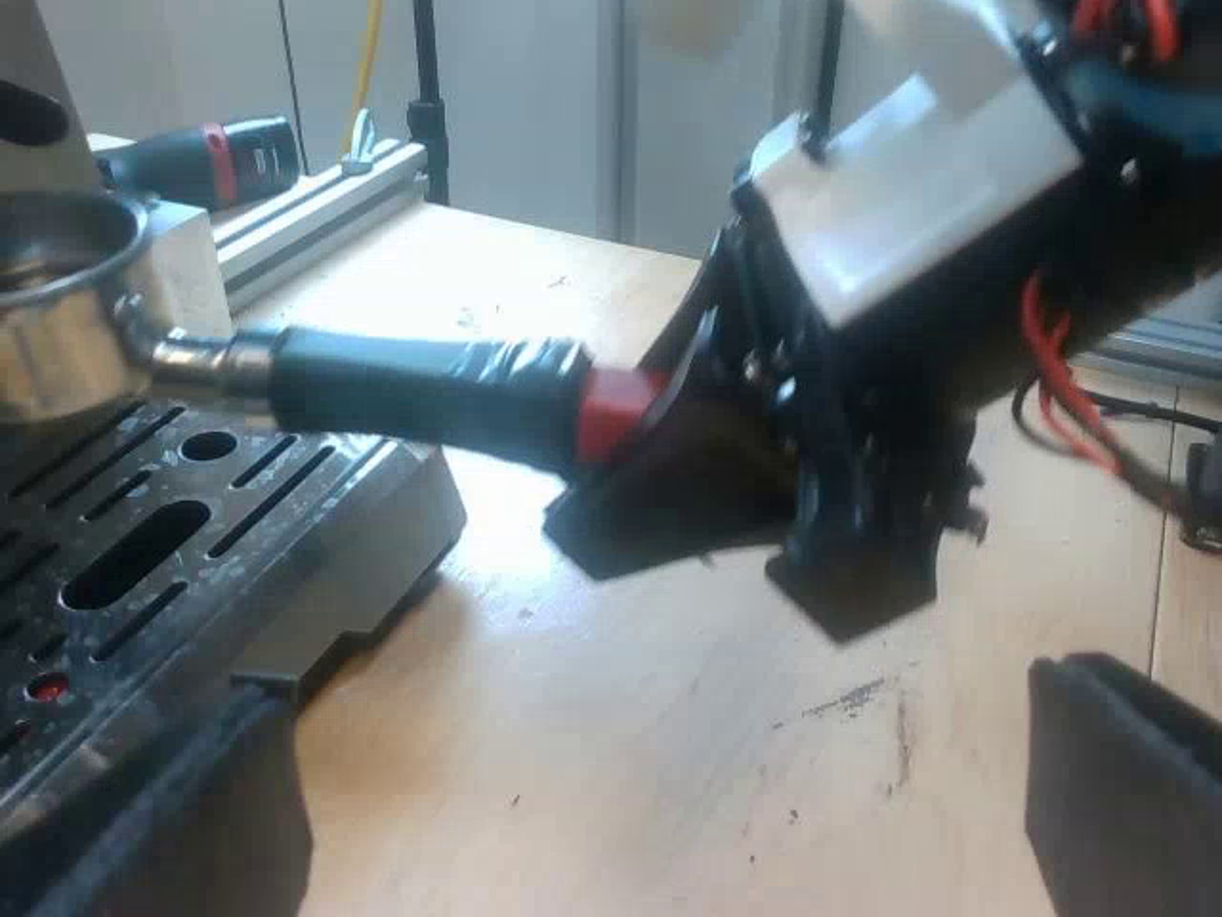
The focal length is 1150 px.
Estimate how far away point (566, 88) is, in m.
1.286
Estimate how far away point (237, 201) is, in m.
0.721
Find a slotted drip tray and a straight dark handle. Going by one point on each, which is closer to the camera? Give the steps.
Slotted drip tray: at (188, 549), depth ≈ 36.4 cm
Straight dark handle: at (503, 400), depth ≈ 25.8 cm
Comparison: 25.8 < 36.4
Closer: straight dark handle
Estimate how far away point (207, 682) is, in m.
0.330
